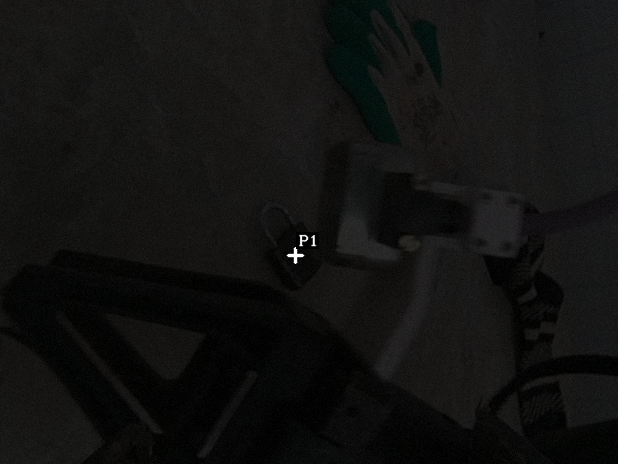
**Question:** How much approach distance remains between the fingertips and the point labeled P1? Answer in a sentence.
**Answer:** In the gripper's forward direction, the gap from the tips to the point labeled P1 measures 0.237 m.

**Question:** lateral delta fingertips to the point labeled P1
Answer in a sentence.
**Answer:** The off-center distance of the point labeled P1 from the gripper centerline is 0.006 m left.

